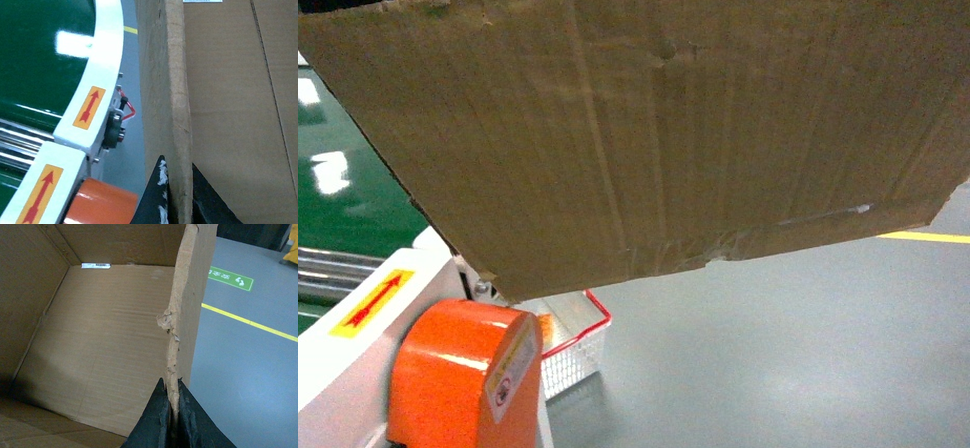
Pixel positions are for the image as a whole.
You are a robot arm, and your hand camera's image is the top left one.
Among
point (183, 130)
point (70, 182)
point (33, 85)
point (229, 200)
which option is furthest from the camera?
point (33, 85)

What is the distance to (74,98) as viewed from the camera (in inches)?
16.64

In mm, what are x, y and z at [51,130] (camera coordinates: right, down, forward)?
(-157, 30, 399)

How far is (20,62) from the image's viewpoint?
46.7 cm

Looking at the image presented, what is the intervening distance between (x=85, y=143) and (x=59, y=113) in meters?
0.077

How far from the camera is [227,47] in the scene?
0.300 m

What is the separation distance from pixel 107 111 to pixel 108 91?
37 millimetres

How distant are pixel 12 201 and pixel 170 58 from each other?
325mm

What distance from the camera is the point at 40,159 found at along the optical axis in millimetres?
358

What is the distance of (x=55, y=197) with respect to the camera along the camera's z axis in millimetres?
321

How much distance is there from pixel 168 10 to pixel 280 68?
264 mm

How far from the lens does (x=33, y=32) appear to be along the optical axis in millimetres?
527

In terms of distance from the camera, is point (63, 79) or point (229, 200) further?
point (63, 79)

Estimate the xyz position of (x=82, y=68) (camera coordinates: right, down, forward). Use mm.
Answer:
(-129, -83, 478)

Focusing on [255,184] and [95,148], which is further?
[95,148]

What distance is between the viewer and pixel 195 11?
1.013 feet

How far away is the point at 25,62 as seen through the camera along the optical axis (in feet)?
1.542
